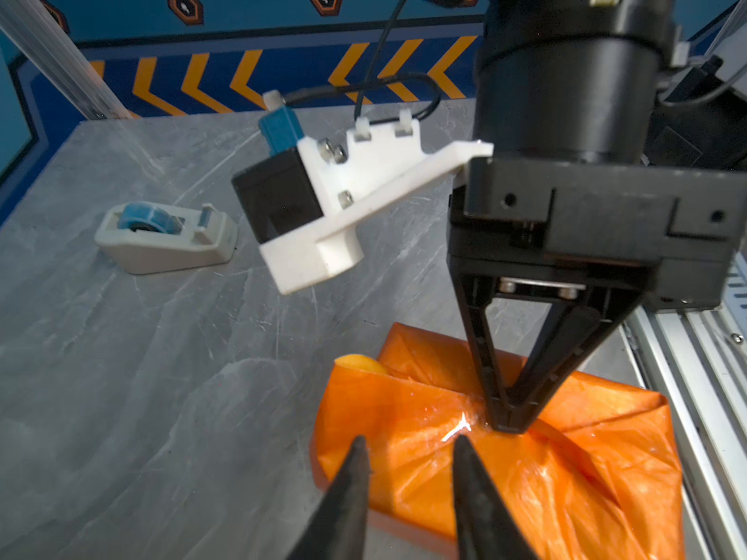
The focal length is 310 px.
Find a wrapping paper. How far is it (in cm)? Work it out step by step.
Position in the image: (586, 477)
Edges: (319, 410), (681, 509)
Apparent size = sqrt((681 - 319)^2 + (509 - 410)^2) = 375 px
True size ≈ 15.0 cm
Depth = focal length * true size / apparent size = 310 * 15.0 / 375 = 12.4 cm
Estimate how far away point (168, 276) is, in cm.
34.5
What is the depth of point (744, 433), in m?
0.252
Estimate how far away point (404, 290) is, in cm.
32.5
